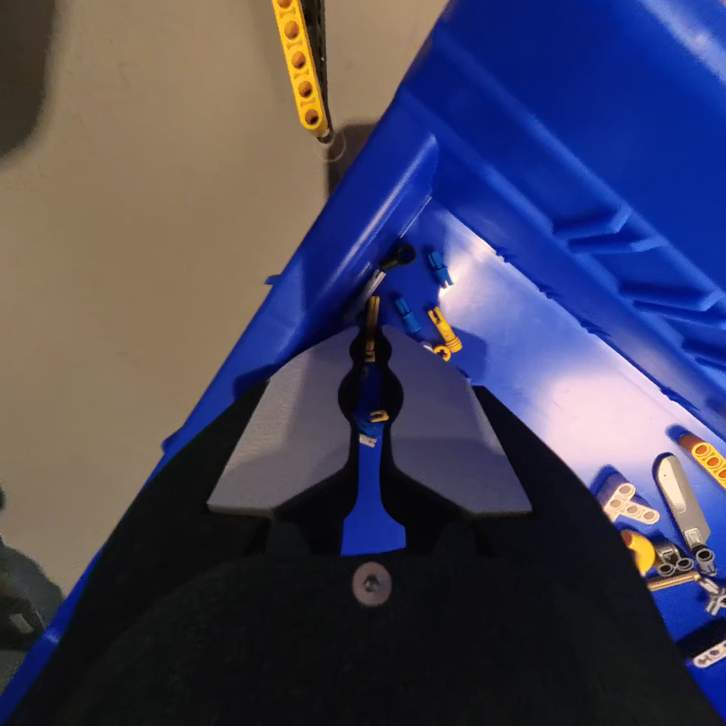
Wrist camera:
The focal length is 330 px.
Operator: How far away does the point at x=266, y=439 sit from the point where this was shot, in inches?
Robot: 3.1 inches
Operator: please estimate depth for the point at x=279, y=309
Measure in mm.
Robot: 101 millimetres
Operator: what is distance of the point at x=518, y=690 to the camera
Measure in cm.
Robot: 4.2 centimetres
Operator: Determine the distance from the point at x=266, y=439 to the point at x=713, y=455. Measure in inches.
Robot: 7.1 inches
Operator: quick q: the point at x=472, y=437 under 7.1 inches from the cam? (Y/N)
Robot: Y
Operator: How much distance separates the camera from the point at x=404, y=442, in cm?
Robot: 7.9 centimetres
